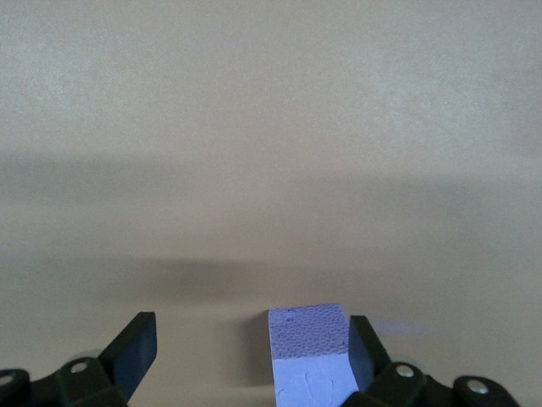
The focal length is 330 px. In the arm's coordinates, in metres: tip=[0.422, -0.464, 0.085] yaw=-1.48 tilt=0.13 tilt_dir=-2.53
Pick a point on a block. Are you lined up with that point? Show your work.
Block: pixel (309, 356)
Going straight down, the gripper lands at: (252, 264)
Error right in the picture ≈ 0.035 m
Error up in the picture ≈ -0.042 m
Picture right, in the arm's axes = (cos(yaw), sin(yaw)) = (cos(-1.48), sin(-1.48)) = (0.091, -0.996)
Picture up, in the arm's axes = (-sin(yaw), cos(yaw)) = (0.996, 0.091)
Move = error right × picture right + error up × picture up = 0.035 × (0.091, -0.996) + (-0.042) × (0.996, 0.091) = (-0.039, -0.039) m
Target = tip + move = (0.422, -0.464) + (-0.039, -0.039) = (0.383, -0.503) m
Distance to move = √((-0.039)² + (-0.039)²) = 0.055 m
Lined up (within 0.02 m)? 0.055 ≥ 0.02, so no
